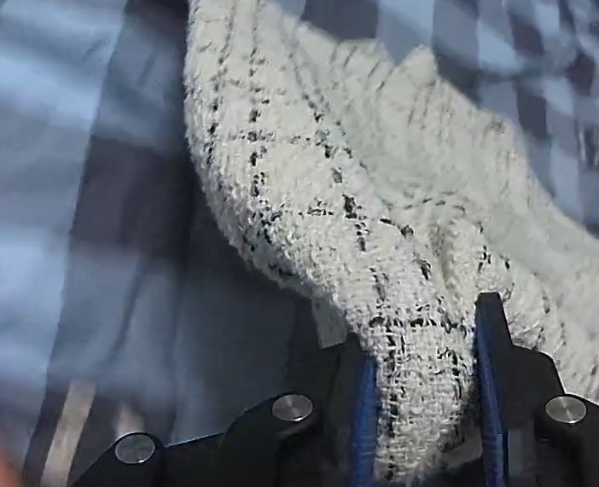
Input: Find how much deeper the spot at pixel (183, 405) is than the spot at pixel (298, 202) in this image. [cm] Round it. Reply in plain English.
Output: Relative to the spot at pixel (298, 202), the spot at pixel (183, 405) is further back by 17 cm.
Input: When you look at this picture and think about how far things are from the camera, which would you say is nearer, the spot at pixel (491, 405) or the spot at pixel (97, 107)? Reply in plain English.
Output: Between the spot at pixel (491, 405) and the spot at pixel (97, 107), the one more in the foreground is the spot at pixel (491, 405).
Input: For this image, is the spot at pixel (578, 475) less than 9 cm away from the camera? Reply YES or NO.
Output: YES
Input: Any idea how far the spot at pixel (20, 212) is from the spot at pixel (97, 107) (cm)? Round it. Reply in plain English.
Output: The Euclidean distance from the spot at pixel (20, 212) to the spot at pixel (97, 107) measures 8 cm.
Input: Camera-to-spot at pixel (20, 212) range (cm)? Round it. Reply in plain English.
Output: The camera sees the spot at pixel (20, 212) at a depth of 27 cm.
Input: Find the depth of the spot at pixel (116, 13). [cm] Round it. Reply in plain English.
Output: Looking through the camera, the spot at pixel (116, 13) is about 32 cm away.
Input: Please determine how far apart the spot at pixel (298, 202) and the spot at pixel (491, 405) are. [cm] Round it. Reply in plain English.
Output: The Euclidean distance from the spot at pixel (298, 202) to the spot at pixel (491, 405) measures 7 cm.
